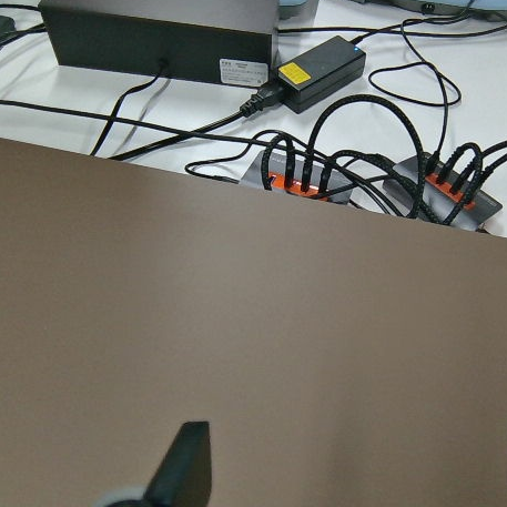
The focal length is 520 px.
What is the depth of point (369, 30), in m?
0.609
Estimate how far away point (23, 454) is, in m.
0.255
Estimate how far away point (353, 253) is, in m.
0.356
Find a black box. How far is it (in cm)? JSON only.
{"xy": [124, 23], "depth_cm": 48.4}
